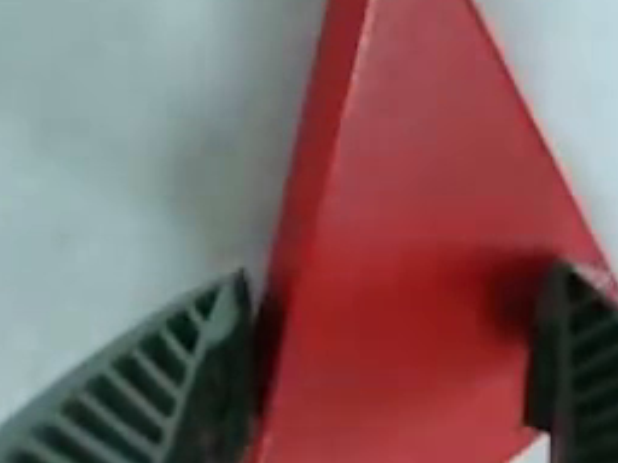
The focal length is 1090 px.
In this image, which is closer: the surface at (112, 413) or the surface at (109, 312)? the surface at (112, 413)
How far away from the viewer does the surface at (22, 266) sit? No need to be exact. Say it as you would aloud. one hundred nineteen millimetres
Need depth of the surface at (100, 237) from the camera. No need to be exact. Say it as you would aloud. one hundred seventeen millimetres
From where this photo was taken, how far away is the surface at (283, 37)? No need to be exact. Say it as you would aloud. one hundred six millimetres
